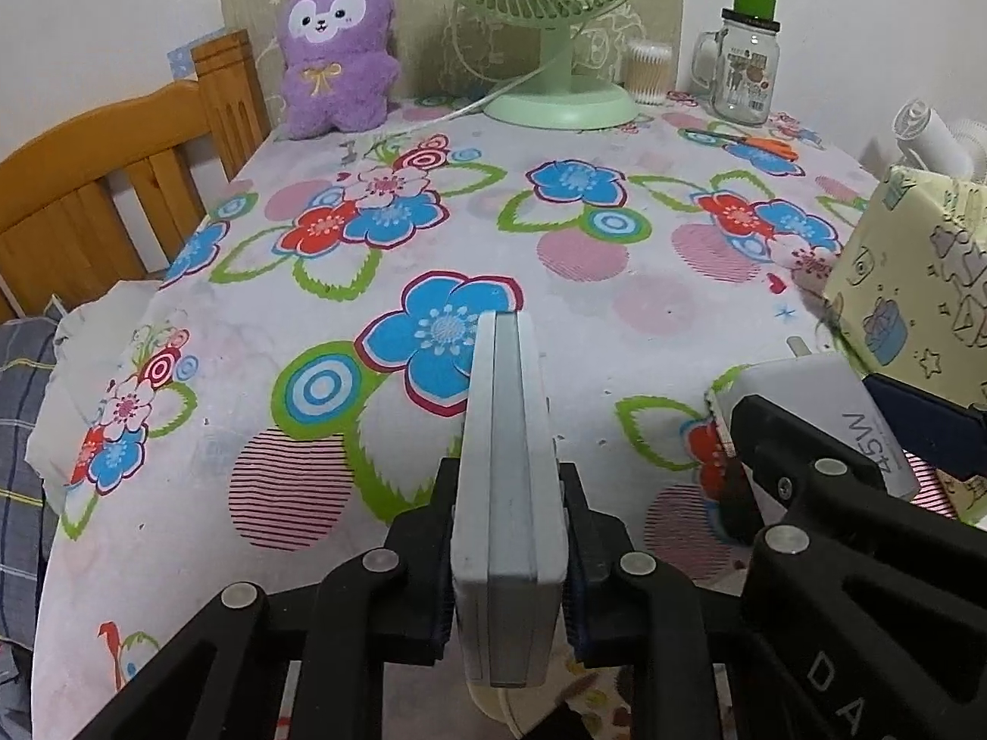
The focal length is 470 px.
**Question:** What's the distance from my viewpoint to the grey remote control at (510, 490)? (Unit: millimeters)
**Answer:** It's roughly 83 millimeters from the lens.

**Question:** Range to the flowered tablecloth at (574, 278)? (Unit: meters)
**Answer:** The flowered tablecloth at (574, 278) sits about 0.250 meters away.

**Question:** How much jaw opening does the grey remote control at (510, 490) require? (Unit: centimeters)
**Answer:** It's about 1.9 centimeters across.

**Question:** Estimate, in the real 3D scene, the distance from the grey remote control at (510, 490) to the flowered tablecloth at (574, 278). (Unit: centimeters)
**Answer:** Looks like 18.4 centimeters.

